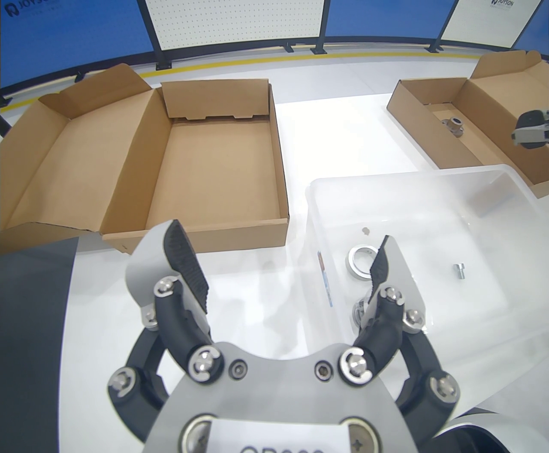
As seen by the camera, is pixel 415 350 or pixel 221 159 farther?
pixel 221 159

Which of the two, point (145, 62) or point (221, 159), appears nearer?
point (221, 159)

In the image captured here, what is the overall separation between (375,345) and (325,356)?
18 millimetres

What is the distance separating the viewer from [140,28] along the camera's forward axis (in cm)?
116.1

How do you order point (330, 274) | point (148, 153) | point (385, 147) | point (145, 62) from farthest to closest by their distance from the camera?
point (145, 62), point (385, 147), point (148, 153), point (330, 274)

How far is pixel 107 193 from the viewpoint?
0.254 meters

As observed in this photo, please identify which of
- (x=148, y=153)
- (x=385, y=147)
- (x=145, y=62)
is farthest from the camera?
(x=145, y=62)

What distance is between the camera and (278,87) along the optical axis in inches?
52.57

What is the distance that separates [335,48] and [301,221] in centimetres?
206.0

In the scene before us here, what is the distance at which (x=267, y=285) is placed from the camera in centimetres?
26.2

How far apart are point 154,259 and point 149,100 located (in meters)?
0.386

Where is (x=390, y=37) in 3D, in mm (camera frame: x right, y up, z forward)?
(1027, 1594, 1586)

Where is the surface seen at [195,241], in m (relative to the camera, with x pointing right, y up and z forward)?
(-0.089, -0.017, 0.251)

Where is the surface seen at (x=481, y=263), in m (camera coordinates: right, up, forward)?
(0.311, -0.052, 0.280)

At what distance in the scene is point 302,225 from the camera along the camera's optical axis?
0.997 feet

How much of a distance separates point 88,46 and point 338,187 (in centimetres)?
186.3

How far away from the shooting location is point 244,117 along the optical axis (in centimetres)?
41.6

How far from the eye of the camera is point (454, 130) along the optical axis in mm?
403

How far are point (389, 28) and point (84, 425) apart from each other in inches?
99.45

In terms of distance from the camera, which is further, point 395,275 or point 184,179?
point 184,179

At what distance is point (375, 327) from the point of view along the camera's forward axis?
0.073 meters

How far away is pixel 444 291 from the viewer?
0.858 feet

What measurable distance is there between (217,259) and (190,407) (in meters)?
0.228
